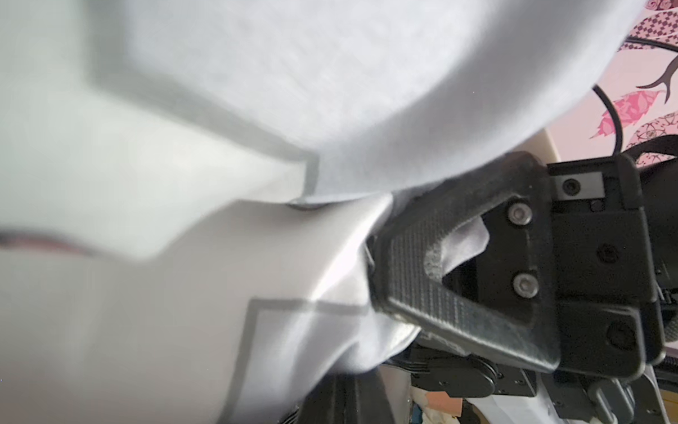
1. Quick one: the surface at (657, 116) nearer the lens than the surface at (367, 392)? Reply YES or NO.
NO.
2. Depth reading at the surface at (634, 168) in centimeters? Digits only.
13.2
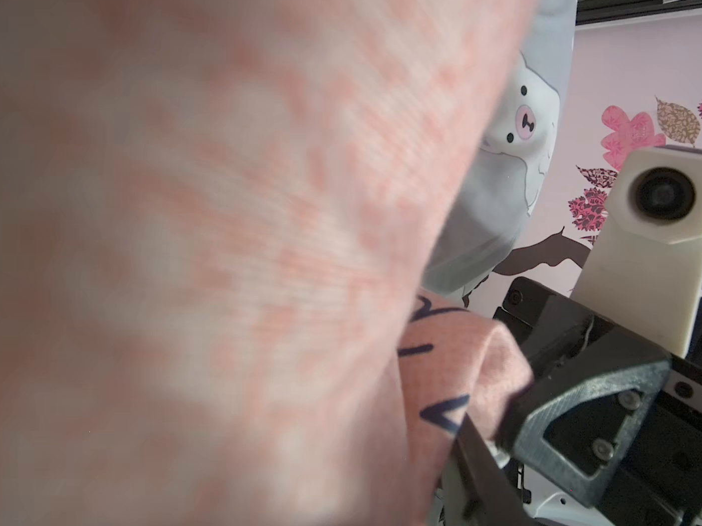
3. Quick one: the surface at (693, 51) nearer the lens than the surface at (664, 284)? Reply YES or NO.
NO.
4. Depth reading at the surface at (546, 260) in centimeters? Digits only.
64.6
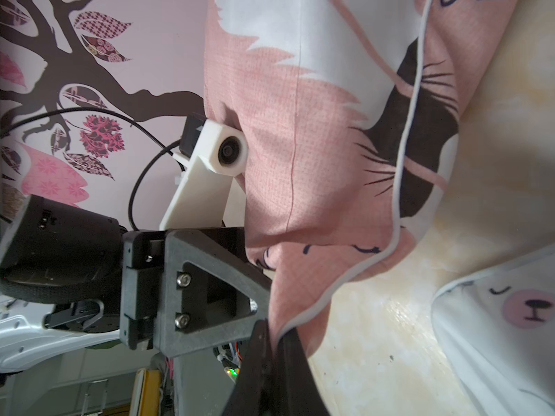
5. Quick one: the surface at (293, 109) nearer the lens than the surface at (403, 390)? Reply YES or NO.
YES.
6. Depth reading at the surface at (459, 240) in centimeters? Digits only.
15.8
